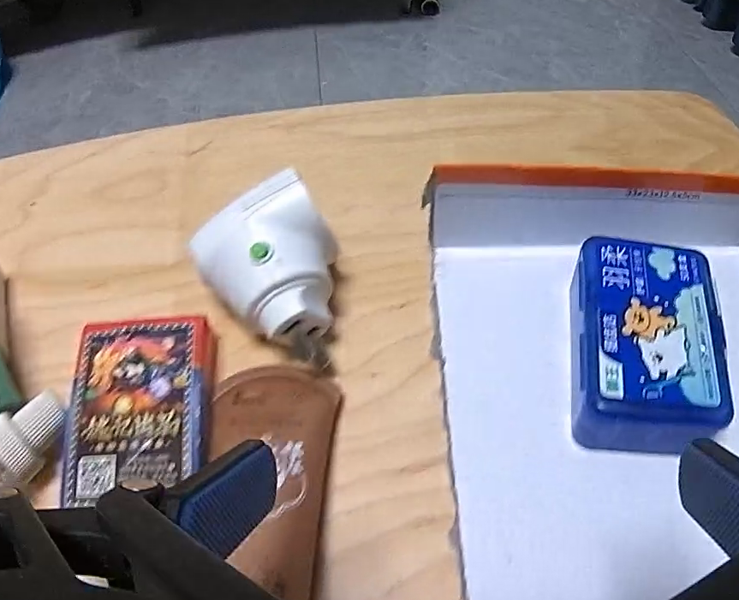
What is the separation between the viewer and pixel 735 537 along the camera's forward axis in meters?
0.097

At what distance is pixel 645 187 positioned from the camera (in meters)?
0.263

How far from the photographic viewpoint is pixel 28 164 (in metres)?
0.360

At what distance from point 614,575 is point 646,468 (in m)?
0.046

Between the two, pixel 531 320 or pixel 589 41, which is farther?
pixel 589 41

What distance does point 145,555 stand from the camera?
0.079 metres

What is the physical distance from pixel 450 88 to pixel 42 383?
95.8 centimetres

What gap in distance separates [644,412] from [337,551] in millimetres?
117

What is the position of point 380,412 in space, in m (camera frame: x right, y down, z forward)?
(0.004, 0.044, 0.245)

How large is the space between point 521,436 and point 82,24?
1.502 m

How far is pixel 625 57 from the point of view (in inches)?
46.12

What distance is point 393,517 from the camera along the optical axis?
0.218 meters

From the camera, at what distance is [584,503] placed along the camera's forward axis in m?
0.213

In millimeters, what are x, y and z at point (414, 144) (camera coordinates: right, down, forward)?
(24, -87, 350)

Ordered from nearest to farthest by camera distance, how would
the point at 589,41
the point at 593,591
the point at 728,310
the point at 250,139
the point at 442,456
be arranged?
the point at 593,591 < the point at 442,456 < the point at 728,310 < the point at 250,139 < the point at 589,41

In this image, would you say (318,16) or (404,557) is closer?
(404,557)

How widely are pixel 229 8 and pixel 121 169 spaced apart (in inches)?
44.21

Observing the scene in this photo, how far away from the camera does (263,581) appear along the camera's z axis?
0.584 ft

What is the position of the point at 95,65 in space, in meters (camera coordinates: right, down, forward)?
(-0.589, -0.479, 1.189)

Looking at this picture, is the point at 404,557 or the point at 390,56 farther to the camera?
the point at 390,56

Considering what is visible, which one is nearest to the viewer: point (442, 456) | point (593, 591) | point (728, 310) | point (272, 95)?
point (593, 591)

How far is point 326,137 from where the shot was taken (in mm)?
358

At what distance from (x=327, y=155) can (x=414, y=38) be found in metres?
0.962
